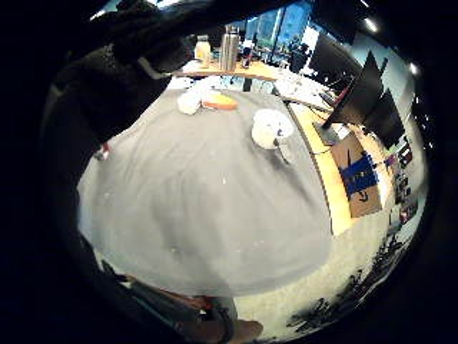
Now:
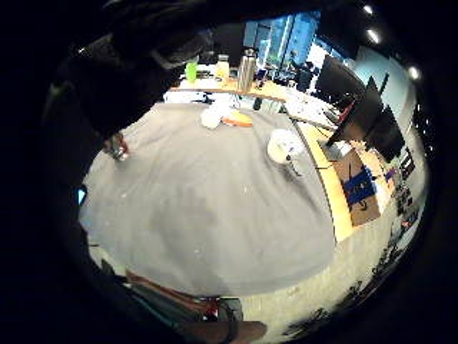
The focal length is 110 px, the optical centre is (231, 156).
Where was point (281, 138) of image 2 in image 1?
[267, 120]
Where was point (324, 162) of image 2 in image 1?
[319, 147]
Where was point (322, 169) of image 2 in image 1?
[318, 155]
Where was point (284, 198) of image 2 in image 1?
[271, 188]
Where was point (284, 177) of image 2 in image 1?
[271, 164]
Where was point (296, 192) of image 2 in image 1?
[286, 181]
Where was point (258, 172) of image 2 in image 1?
[242, 160]
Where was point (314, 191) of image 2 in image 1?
[306, 179]
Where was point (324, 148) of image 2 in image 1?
[319, 131]
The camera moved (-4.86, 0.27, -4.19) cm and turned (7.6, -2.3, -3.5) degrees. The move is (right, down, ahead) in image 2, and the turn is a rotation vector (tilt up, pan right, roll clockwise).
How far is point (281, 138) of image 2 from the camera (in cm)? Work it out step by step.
Same point in image 1: (267, 120)
Lens distortion: small
With the camera's turn undone = (267, 120) rotated by (-7.6, 2.3, 3.5) degrees = (272, 137)
Shift in x = 272 - 281 = -9 px, too small to triangulate
Depth by eye ≈ 36.9 cm
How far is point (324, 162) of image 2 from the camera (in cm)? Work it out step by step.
Same point in image 1: (319, 147)
Lens distortion: too large to triangulate
Depth by eye ≈ 49.4 cm
